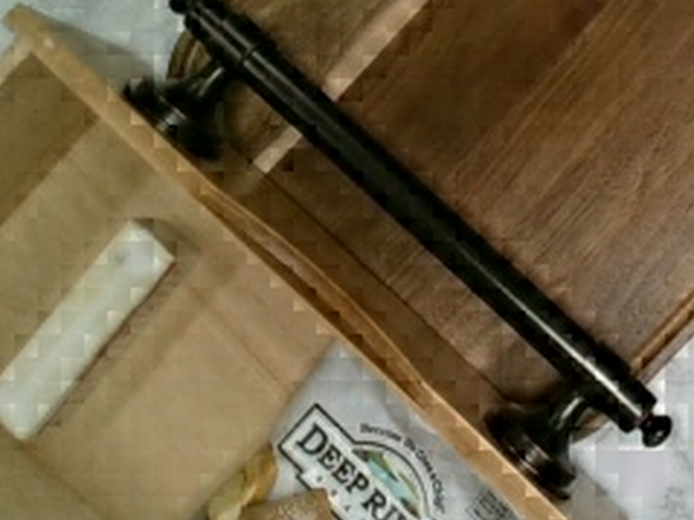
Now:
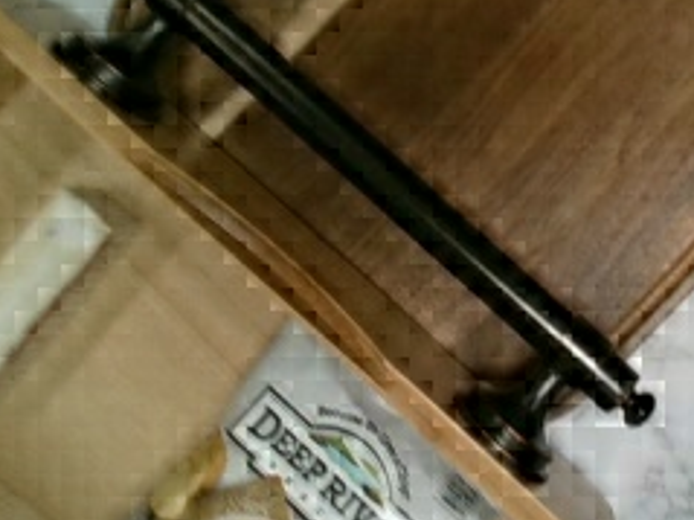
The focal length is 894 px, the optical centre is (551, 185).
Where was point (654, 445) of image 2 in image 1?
[675, 468]
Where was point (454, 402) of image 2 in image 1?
[485, 422]
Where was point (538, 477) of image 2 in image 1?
[563, 494]
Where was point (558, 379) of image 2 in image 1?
[581, 401]
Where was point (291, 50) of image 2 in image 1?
[337, 94]
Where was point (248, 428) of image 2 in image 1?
[296, 443]
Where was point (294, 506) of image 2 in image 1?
[339, 517]
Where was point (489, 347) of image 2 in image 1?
[518, 370]
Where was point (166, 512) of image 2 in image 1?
out of view
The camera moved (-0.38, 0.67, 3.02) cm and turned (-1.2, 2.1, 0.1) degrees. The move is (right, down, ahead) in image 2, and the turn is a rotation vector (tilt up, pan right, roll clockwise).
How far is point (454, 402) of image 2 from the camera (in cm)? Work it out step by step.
Match in image 1: (485, 422)
Lens distortion: small
Corrected for the turn = (485, 422) rotated by (1.2, -2.1, -0.1) degrees = (453, 403)
Disparity in x = 453 − 454 = -1 px, too small to triangulate
Depth ≈ 36.0 cm
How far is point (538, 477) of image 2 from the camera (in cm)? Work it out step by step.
Match in image 1: (563, 494)
Lens distortion: small
Corrected for the turn = (563, 494) rotated by (1.2, -2.1, -0.1) degrees = (531, 473)
Disparity in x = 531 − 538 = -7 px, too small to triangulate
Depth ≈ 35.3 cm
